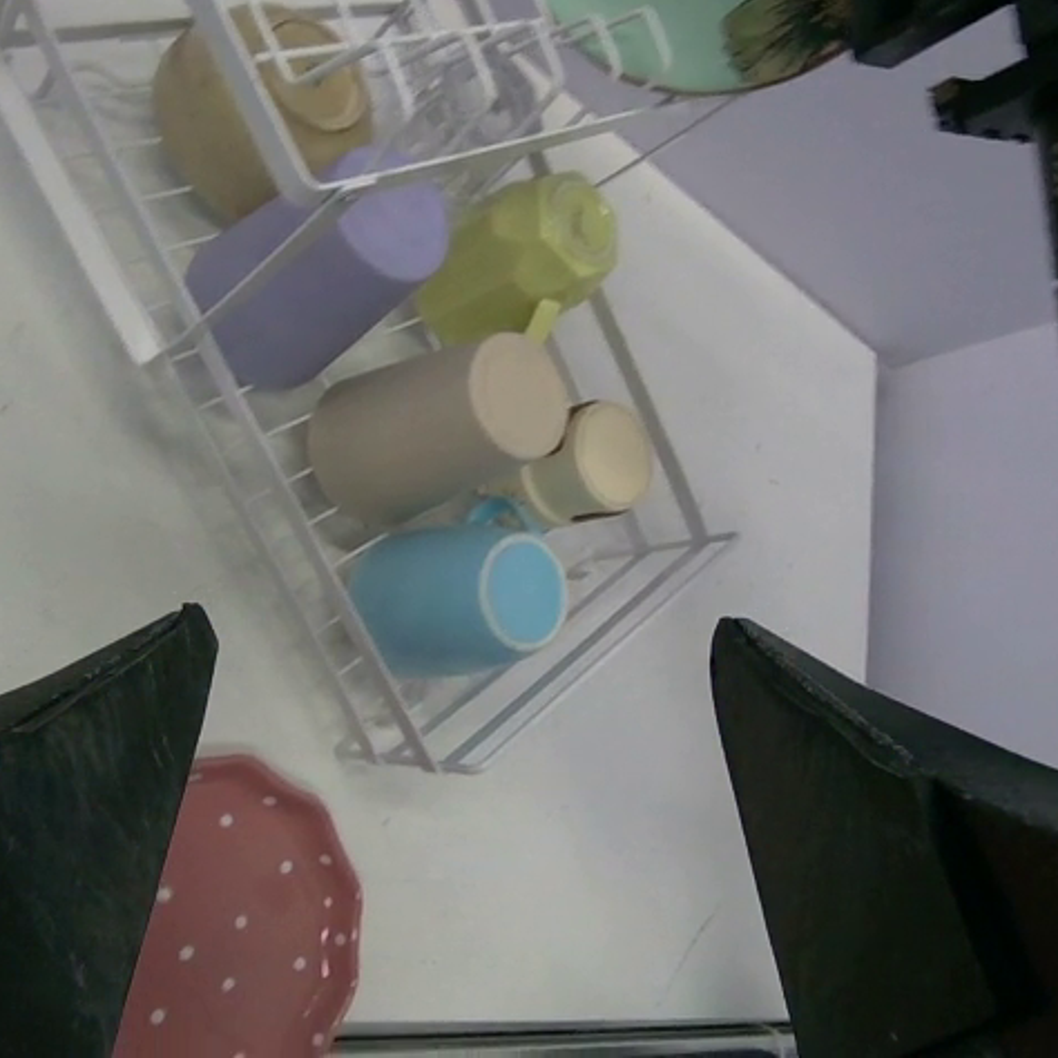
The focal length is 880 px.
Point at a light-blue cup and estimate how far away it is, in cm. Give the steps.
Location: (465, 599)
Edge pixels: (437, 530), (489, 668)
Apparent span = √((489 − 437)² + (668 − 530)²) = 147 px
Actual span ≈ 7.5 cm
Distance = focal length × actual span ÷ apparent span = 880 × 7.5 ÷ 147 = 44.9 cm
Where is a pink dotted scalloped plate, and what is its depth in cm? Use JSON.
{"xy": [246, 969], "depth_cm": 44.9}
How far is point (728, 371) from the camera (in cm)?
81.8
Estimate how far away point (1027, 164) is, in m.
0.723
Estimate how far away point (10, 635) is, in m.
0.412
